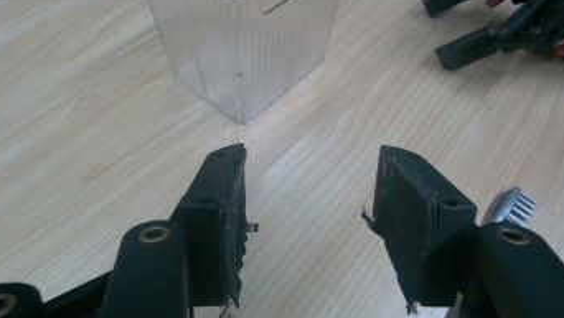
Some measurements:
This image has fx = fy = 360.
the cup at 243,32 observed depth:
19 centimeters
camera depth of pixel 408,9:
35 centimeters
direct distance the cup at 243,32–pixel 4,0:
28 centimeters
pixel 79,150 to pixel 427,65 straight line:
28 centimeters
estimated depth of pixel 79,150:
24 centimeters
pixel 431,149 camera depth:
26 centimeters
distance from pixel 432,127 to pixel 408,9:
14 centimeters
pixel 427,65 compared to pixel 159,182, nearer:
pixel 159,182
